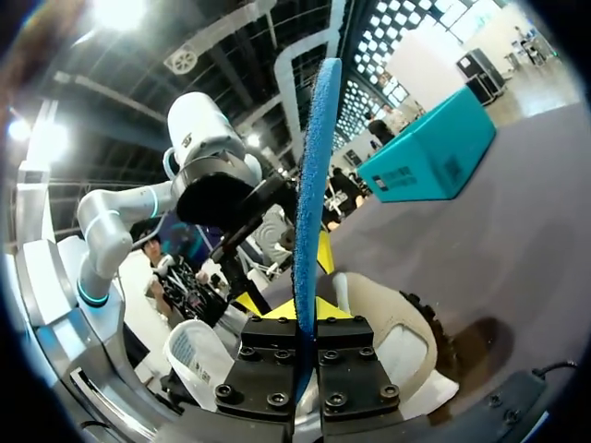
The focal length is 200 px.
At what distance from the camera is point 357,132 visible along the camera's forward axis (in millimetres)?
6875

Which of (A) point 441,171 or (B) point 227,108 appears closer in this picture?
(A) point 441,171

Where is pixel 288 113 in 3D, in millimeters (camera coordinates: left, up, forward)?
(773, 4396, 6632)

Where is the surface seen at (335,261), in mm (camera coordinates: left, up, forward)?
(-73, -93, 513)

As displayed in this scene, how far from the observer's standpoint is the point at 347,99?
6637 millimetres

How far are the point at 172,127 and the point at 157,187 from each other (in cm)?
35.8

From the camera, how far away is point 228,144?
8.65 inches

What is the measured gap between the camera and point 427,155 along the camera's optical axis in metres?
0.274

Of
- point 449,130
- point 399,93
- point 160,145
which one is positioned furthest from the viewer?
point 399,93

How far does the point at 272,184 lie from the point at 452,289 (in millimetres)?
218

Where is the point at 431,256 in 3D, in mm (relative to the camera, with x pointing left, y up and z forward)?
(-170, -40, 228)

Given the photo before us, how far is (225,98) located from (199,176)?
6490 mm

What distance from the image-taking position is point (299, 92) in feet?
20.266

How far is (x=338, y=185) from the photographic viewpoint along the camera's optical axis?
170.6 cm

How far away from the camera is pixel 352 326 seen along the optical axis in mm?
80

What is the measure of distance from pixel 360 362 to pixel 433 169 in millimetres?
336

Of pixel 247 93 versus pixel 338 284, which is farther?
pixel 247 93

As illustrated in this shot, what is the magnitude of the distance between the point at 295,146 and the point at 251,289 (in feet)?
26.378

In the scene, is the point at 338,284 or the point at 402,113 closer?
the point at 338,284

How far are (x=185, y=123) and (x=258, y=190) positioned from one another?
175 millimetres

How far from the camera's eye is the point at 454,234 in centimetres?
21.7

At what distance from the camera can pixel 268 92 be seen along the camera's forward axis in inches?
217.81

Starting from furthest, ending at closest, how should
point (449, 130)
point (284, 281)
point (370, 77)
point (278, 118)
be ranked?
point (278, 118)
point (370, 77)
point (284, 281)
point (449, 130)
